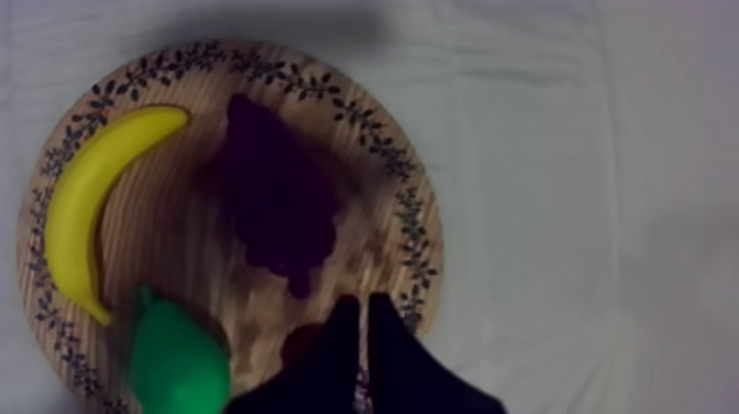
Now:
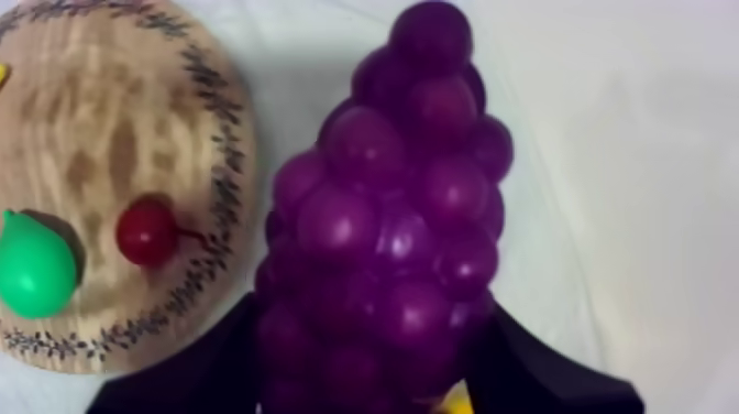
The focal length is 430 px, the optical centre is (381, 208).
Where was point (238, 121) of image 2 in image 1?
[429, 287]
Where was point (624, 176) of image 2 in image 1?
[669, 396]
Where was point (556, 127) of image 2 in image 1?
[637, 338]
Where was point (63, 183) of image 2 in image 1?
[226, 282]
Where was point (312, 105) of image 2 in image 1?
[487, 284]
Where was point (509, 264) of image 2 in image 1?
out of view
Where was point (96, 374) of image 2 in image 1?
out of view
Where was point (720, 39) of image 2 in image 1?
out of view
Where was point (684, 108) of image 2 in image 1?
out of view
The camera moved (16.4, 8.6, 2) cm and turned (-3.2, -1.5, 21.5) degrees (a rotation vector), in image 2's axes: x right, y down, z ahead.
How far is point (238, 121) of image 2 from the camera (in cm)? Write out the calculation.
Same point in image 1: (429, 287)
Lens distortion: too large to triangulate
Depth ≈ 29.4 cm
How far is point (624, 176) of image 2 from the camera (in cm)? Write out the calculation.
Same point in image 1: (669, 396)
Lens distortion: too large to triangulate
Depth ≈ 34.8 cm
